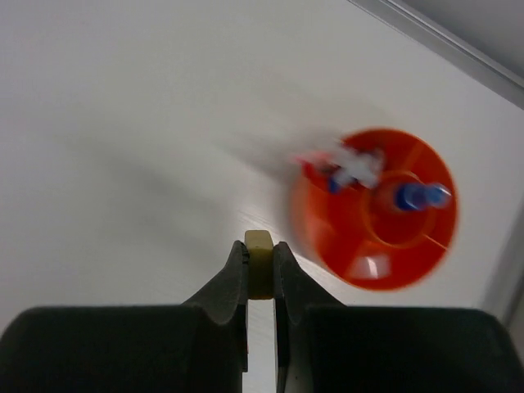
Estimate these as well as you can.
[request] Is the blue-capped bottle at [417, 196] closer to the image's right edge than to its left edge?
[reply] yes
[request] Is `depth(the blue-capped bottle at [417, 196]) - depth(the small beige block at [259, 264])` negative or positive?
[reply] positive
[request] From the camera's view, which way should the small beige block at [259, 264] not be slid if it is meant to get closer to the blue-capped bottle at [417, 196] sideways: right or left?
[reply] left
[request] A list sorted from nearest to farthest from the camera puts the blue-capped bottle at [417, 196] before the small beige block at [259, 264]. Is that order wrong or correct?
[reply] wrong
